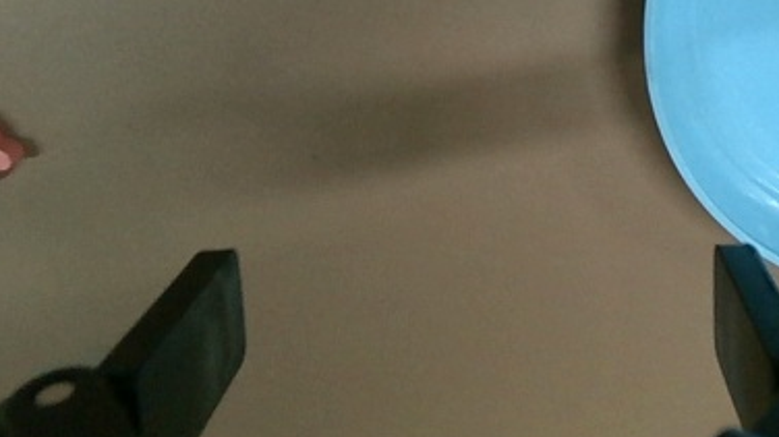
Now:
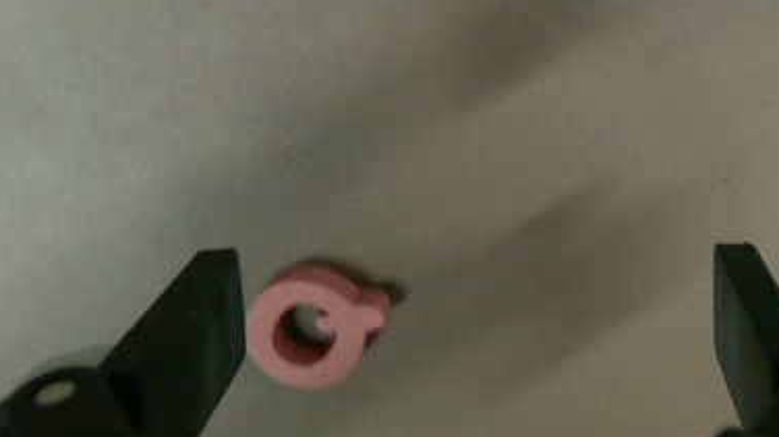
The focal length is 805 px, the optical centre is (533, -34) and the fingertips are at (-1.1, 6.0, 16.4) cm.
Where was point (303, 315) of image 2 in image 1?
out of view
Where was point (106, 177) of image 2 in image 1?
out of view
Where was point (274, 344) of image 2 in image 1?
out of view
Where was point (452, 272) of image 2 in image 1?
[81, 146]
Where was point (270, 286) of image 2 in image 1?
out of view
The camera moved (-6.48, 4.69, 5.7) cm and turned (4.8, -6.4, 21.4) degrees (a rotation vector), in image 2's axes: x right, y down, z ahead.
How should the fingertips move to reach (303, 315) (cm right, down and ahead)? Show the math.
Same point in image 1: out of view, so can't triangulate
Depth ≈ 22.3 cm
Right of the camera = (x - centre x) · depth / focal length = (303 - 533) · 22.3 / 805 = -6.4 cm
Down from the camera = (y - centre y) · depth / focal length = (315 - (-34)) · 22.3 / 805 = 9.7 cm
From the fingertips = (right, down, depth) - fingertips = (-6.4, 9.7, 22.3) - (-1.1, 6.0, 16.4) = (-5.3, 3.7, 5.9) cm
Between the fingers? no
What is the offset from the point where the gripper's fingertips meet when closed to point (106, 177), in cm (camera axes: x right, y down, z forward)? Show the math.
Same point in image 1: out of view, so can't triangulate
Depth ≈ 21.7 cm
Right of the camera = (x - centre x) · depth / focal length = (106 - 533) · 21.7 / 805 = -11.5 cm
Down from the camera = (y - centre y) · depth / focal length = (177 - (-34)) · 21.7 / 805 = 5.7 cm
From the fingertips = (right, down, depth) - fingertips = (-11.5, 5.7, 21.7) - (-1.1, 6.0, 16.4) = (-10.4, -0.3, 5.3) cm
Between the fingers? no
